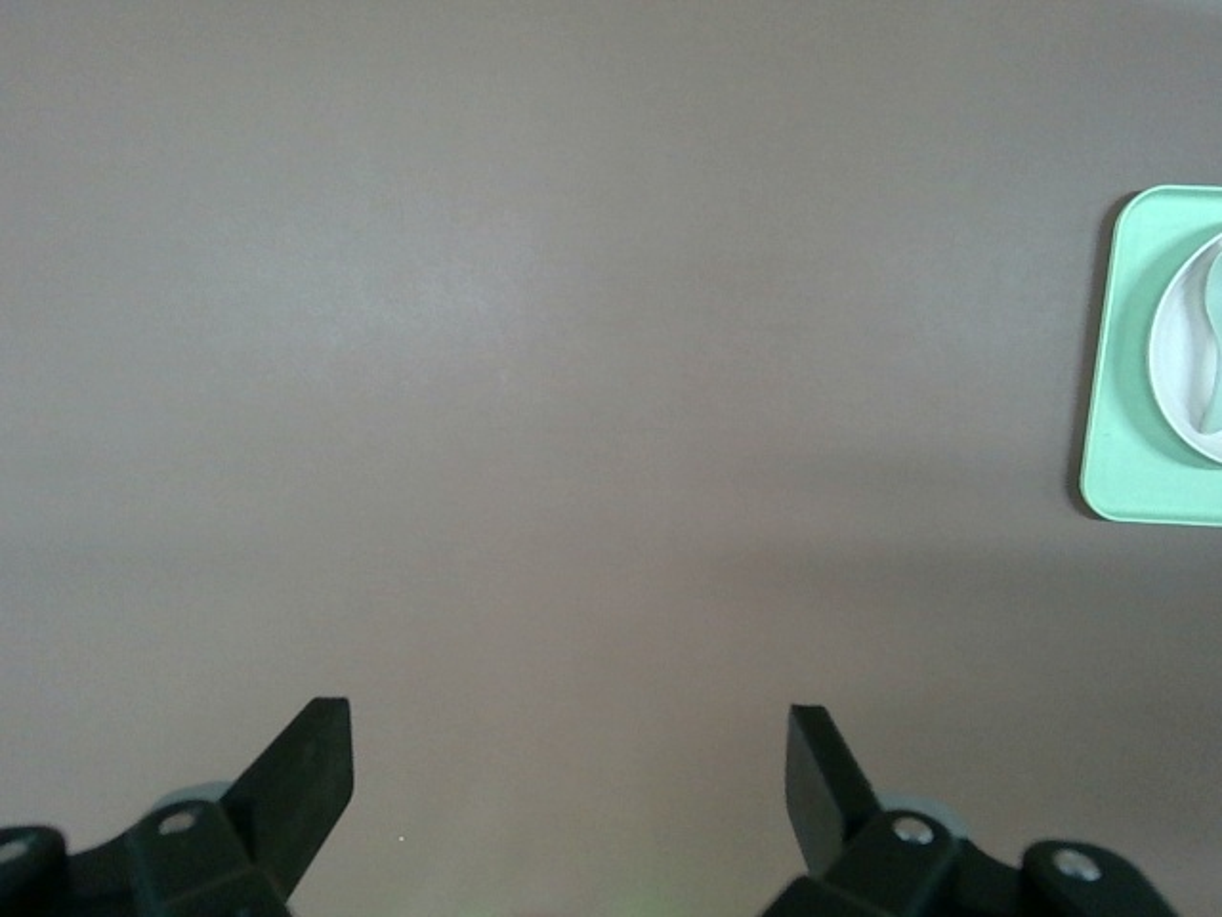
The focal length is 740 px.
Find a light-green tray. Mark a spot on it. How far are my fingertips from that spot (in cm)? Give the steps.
Where the fingertips would meet: at (570, 746), depth ≈ 16.4 cm
Light-green tray: at (1142, 476), depth ≈ 60.3 cm
Ahead = object depth - fingertip depth = 60.3 - 16.4 = 43.9 cm
Right of the fingertips ≈ 44.2 cm
Down from the fingertips ≈ -5.4 cm
Straight-line distance = √(ahead² + right² + down²) = √(43.9² + 44.2² + (-5.4)²) = 62.5 cm
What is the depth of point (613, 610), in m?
0.64
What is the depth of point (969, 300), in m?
0.59
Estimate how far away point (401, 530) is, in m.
0.63
